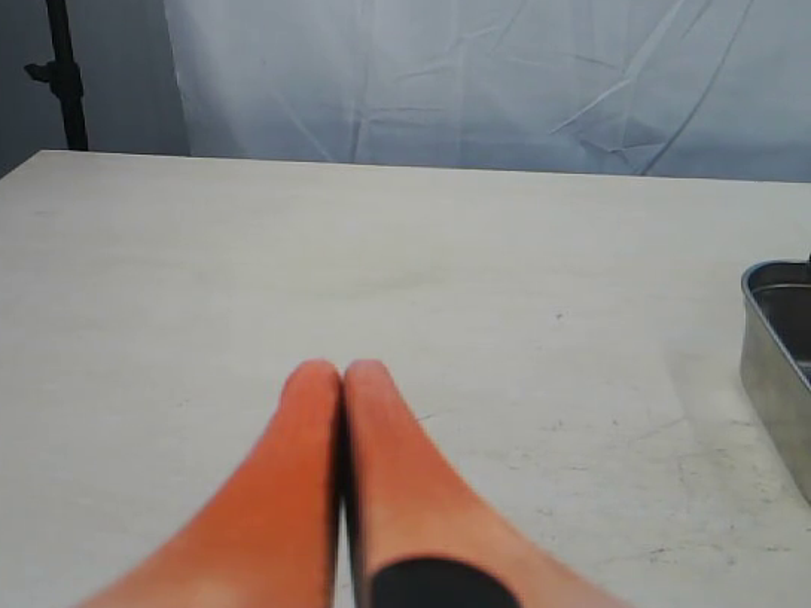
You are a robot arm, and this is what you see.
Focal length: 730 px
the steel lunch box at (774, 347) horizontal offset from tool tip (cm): 21 to the right
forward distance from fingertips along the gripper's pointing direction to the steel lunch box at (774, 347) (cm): 21
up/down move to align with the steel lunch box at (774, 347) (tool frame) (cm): 11 down
